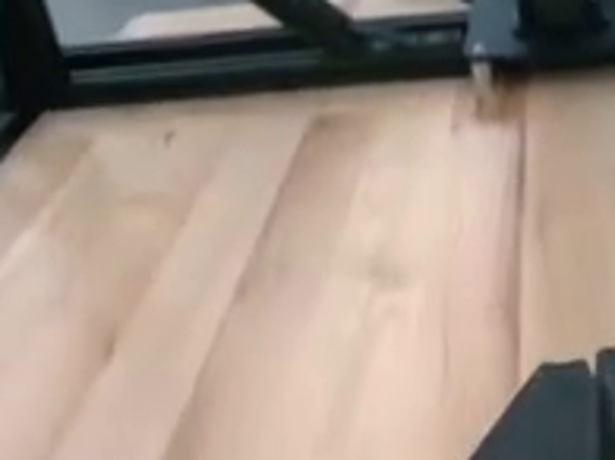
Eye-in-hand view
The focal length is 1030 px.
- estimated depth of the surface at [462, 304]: 0.462 meters
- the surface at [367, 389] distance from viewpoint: 0.425 meters
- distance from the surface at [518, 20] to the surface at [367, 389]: 0.334 meters
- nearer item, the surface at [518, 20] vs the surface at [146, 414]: the surface at [146, 414]
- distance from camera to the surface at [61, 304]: 0.533 meters
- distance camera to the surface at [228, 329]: 0.484 meters
